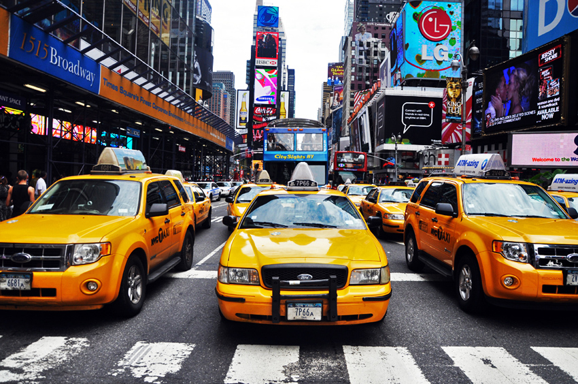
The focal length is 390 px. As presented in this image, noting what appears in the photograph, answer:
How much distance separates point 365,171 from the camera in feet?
94.3

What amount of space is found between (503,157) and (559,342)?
118 feet

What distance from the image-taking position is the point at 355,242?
4449 millimetres

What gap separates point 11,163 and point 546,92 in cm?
3404

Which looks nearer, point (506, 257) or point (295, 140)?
point (506, 257)

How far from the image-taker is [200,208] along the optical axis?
1251 cm

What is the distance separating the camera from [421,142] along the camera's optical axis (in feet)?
230

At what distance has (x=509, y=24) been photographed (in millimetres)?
68812

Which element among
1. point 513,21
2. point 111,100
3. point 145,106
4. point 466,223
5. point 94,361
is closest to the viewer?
point 94,361

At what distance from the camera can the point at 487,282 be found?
4.65m

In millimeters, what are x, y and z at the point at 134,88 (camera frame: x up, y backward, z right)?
(5094, -19266, -7616)

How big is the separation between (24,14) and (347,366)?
1273 cm

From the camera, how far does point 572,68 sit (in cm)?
2577

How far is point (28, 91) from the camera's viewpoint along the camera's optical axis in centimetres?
1549

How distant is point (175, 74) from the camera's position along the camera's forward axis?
3269cm

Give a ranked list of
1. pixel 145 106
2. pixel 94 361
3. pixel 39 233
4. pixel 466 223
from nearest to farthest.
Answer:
pixel 94 361 < pixel 39 233 < pixel 466 223 < pixel 145 106

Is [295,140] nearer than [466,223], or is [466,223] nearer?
[466,223]

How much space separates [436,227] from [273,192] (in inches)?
113

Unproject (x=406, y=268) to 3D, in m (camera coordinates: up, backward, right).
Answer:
(-1.56, -7.95, 2.41)

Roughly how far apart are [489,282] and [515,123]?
1241 inches

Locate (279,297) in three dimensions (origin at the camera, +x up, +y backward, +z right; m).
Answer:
(-1.00, -3.69, -0.09)

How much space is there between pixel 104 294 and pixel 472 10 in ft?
277

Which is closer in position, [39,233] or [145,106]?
[39,233]
